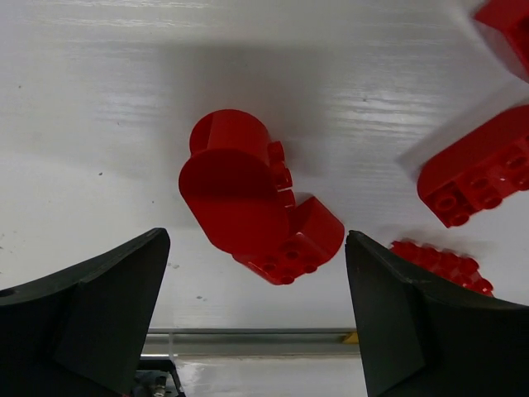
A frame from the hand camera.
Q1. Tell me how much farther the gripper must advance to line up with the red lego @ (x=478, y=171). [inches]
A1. ~0.8 in

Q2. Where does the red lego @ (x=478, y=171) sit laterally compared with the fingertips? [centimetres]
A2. right: 10.1 cm

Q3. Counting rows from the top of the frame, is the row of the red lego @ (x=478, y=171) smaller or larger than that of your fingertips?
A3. smaller

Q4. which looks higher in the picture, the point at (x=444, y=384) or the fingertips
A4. the fingertips

